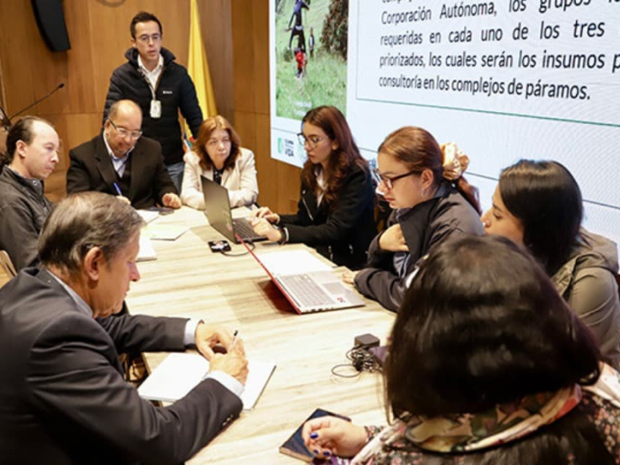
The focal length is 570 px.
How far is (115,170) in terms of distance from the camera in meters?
3.34

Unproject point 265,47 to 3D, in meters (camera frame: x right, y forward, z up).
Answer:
(-0.39, 4.96, 1.61)

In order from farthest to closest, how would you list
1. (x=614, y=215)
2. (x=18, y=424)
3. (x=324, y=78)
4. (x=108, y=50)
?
(x=108, y=50) > (x=324, y=78) > (x=614, y=215) > (x=18, y=424)

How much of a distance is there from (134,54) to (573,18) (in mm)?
3104

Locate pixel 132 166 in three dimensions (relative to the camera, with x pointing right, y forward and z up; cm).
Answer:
(-108, 337, 40)

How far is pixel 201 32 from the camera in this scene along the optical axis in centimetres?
562

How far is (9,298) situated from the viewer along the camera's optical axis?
1121 mm

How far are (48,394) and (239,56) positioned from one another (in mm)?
4777

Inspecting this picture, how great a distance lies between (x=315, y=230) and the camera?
2682 mm

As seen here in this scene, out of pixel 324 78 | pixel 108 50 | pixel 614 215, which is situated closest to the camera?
pixel 614 215

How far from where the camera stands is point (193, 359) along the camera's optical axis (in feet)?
5.03

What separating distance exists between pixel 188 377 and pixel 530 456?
0.90m

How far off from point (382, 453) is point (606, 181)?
1.59m

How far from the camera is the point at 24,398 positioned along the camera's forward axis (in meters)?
1.03

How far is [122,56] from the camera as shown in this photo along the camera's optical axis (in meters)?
5.55

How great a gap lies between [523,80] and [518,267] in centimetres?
181

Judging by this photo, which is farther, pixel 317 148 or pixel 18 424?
pixel 317 148

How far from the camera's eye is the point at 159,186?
354cm

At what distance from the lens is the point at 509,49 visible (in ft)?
8.09

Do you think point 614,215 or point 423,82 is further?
point 423,82

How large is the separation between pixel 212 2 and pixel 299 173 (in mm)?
2242

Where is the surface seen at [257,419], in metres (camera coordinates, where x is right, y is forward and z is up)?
(-0.12, 1.28, -0.42)

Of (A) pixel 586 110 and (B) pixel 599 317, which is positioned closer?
(B) pixel 599 317
